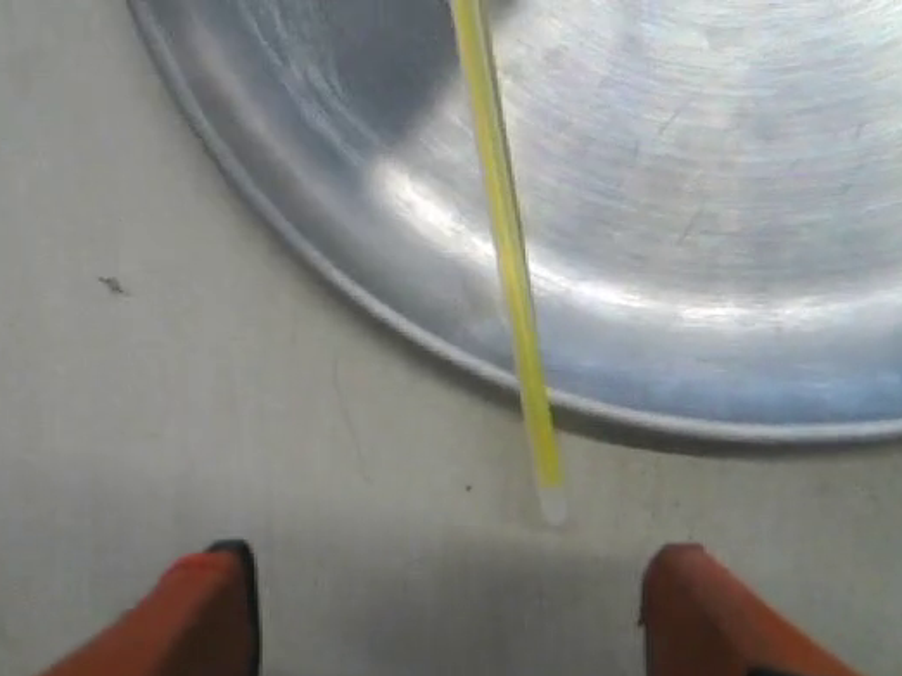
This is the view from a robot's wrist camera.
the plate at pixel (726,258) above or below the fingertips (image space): above
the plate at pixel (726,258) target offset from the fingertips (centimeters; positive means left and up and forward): -5.1, 3.6, 5.9
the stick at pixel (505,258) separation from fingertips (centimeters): 7.6
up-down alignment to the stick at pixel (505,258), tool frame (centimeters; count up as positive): 3.4
